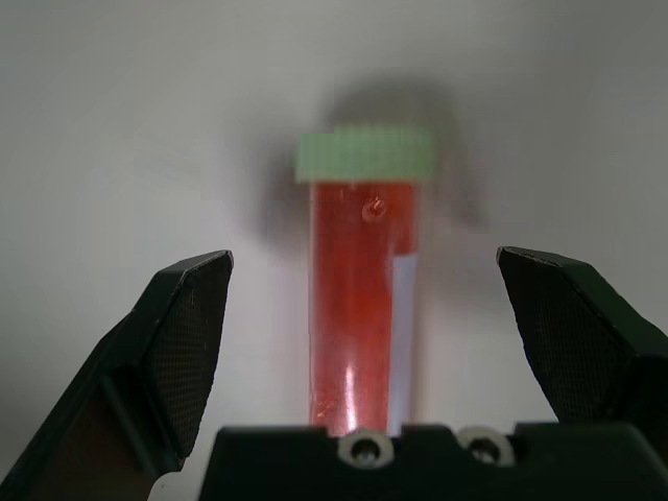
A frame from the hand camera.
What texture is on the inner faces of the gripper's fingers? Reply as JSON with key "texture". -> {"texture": "fine grid of small bumps or dimples"}
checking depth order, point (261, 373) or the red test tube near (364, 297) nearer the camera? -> the red test tube near (364, 297)
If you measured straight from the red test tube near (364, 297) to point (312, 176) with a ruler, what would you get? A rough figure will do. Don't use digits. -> three centimetres
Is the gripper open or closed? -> The gripper is open.
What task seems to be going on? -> The gripper seems to be lining up to pick up a capped container.
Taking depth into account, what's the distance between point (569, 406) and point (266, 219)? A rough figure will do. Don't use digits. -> nine centimetres
